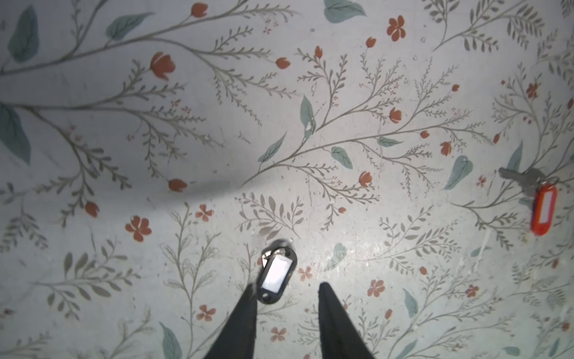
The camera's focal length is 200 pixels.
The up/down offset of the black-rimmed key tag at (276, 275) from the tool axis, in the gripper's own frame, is 2 in down.
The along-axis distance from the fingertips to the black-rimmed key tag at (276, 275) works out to 2 in.
